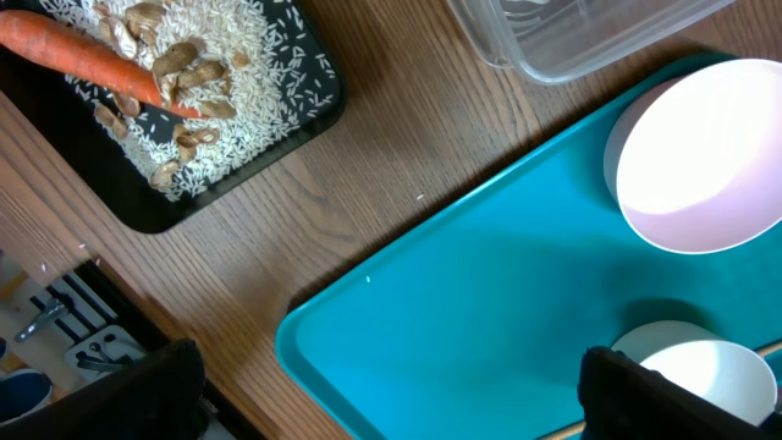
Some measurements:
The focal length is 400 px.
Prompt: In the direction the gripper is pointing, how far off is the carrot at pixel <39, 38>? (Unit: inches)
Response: 7.8 in

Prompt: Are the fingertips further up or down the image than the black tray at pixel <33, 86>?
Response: down

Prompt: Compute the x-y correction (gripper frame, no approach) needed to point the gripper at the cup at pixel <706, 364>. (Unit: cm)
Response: right by 27.8 cm, down by 19.4 cm

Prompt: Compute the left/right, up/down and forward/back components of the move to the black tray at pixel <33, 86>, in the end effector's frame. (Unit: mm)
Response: left by 249 mm, up by 37 mm, forward by 214 mm

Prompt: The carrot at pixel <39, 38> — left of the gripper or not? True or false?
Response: true

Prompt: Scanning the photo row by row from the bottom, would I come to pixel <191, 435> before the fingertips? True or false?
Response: true

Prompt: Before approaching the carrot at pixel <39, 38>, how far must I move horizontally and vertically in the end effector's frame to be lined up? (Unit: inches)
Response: left by 8.6 in, up by 2.6 in

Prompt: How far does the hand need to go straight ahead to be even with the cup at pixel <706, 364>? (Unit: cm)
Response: 18.6 cm

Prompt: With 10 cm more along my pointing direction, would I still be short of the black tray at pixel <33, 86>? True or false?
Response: true

